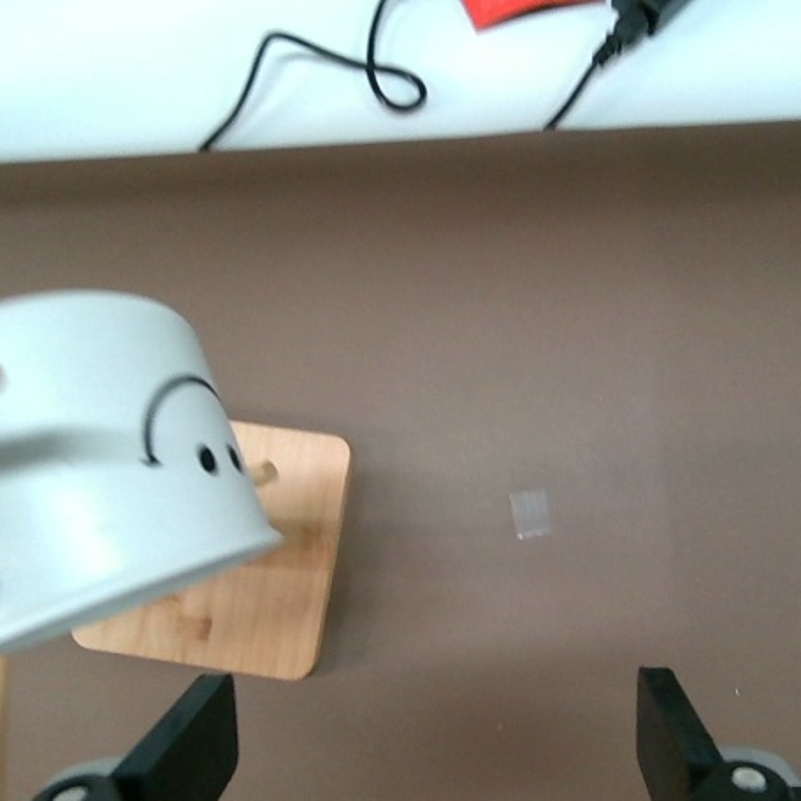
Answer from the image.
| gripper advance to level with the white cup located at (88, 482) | 1.9 cm |
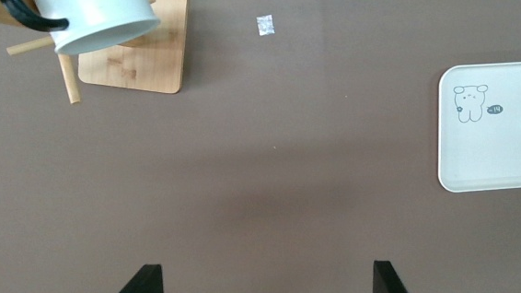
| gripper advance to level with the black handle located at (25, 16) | 11.3 cm |
